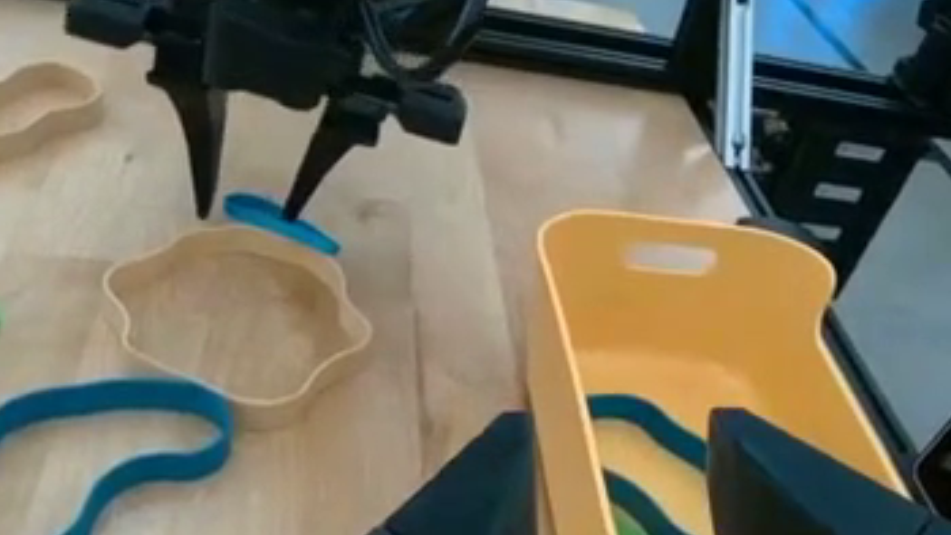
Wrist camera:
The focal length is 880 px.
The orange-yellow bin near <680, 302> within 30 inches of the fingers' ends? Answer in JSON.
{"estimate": true}
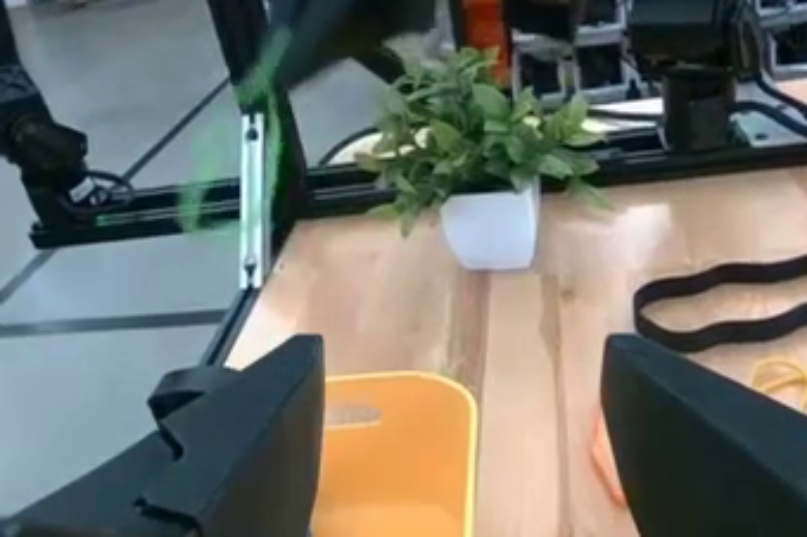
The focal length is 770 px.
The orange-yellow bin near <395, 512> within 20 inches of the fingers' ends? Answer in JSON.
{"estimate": true}
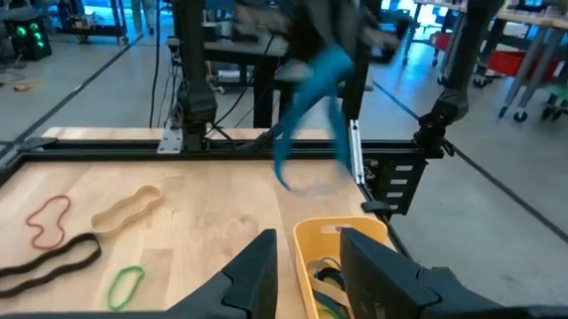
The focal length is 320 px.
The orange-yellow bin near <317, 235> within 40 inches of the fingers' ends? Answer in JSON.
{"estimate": true}
